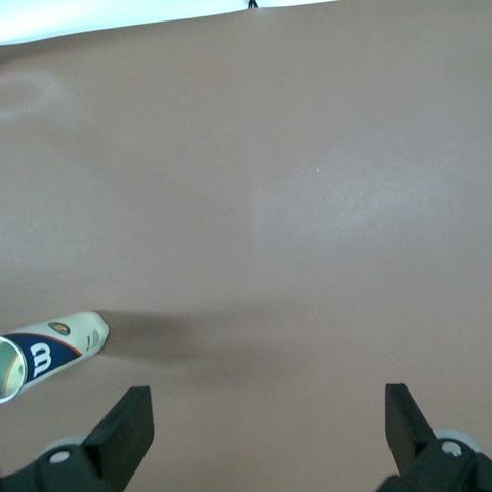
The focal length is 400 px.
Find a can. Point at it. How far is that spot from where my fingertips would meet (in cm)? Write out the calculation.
Where the fingertips would meet: at (269, 392), depth ≈ 16.4 cm
Can: at (4, 364), depth ≈ 46.6 cm
Ahead = object depth − fingertip depth = 46.6 − 16.4 = 30.2 cm
Right of the fingertips ≈ -33.4 cm
Down from the fingertips ≈ 7.9 cm
Straight-line distance = √(ahead² + right² + down²) = √(30.2² + (-33.4)² + 7.9²) = 45.7 cm
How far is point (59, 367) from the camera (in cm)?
51.1
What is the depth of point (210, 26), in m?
0.64
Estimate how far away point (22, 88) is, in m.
0.64
